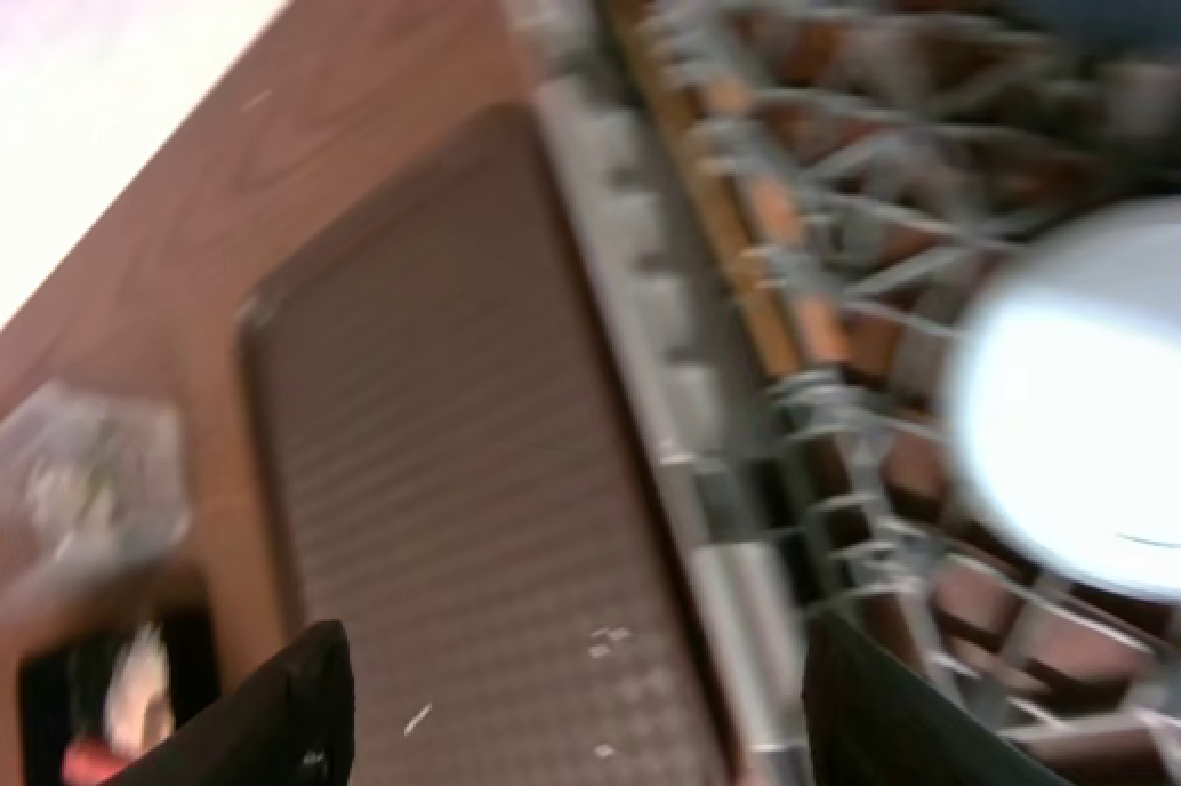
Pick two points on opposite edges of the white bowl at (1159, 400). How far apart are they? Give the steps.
Actual size: about 10.3 cm
Edges: (1128, 202), (1128, 592)
Apparent size = 592 - 202 = 390 px
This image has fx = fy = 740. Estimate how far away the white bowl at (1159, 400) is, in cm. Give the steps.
Distance from the camera = focal length * actual size / apparent size = 740 * 10.3 / 390 = 19.5 cm
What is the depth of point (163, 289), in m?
0.654
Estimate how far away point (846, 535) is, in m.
0.306
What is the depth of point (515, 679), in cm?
40.7
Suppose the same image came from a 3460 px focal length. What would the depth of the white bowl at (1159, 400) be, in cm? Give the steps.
Distance from the camera = focal length * actual size / apparent size = 3460 * 10.3 / 390 = 91.4 cm
